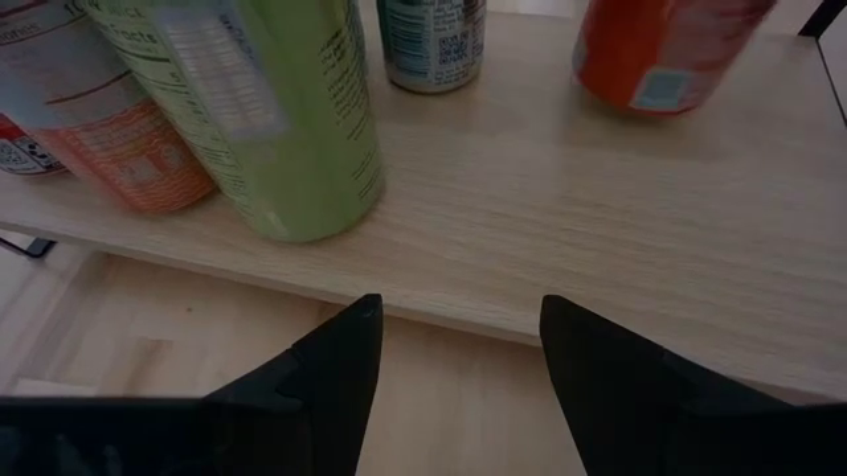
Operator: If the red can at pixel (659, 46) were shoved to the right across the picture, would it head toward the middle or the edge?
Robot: The edge
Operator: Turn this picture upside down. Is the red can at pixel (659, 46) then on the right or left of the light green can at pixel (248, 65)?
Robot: Left
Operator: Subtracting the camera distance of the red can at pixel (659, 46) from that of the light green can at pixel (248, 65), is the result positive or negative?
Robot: Negative
